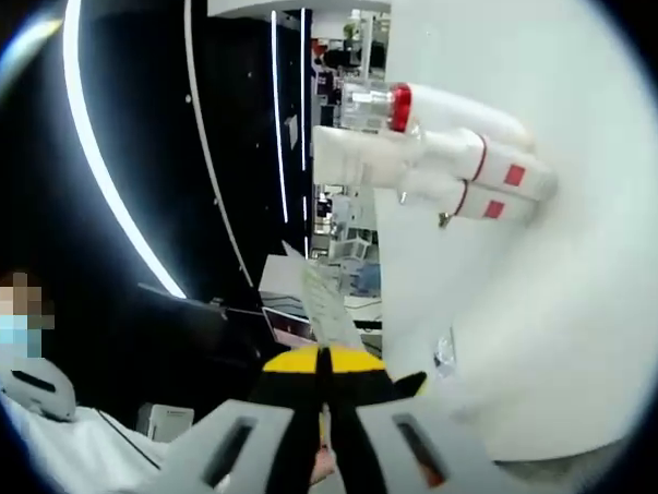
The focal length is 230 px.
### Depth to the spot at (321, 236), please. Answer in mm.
6059

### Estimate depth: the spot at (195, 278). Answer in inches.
110.4

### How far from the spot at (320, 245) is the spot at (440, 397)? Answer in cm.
593.2

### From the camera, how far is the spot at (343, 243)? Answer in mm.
3622

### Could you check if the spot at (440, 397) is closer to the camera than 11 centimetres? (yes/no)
No

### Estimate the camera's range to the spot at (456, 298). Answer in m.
0.253

